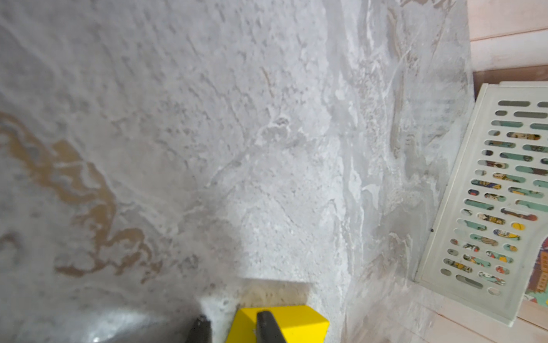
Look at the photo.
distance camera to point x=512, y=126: 34.8cm.
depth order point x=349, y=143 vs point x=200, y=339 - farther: Point x=349, y=143.
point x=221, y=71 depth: 7.5cm.
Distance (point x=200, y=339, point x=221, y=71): 7.4cm.
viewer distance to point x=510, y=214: 33.0cm.
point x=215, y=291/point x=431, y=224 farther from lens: Point x=431, y=224.
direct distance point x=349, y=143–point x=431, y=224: 27.0cm.
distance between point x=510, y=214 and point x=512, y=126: 9.5cm.
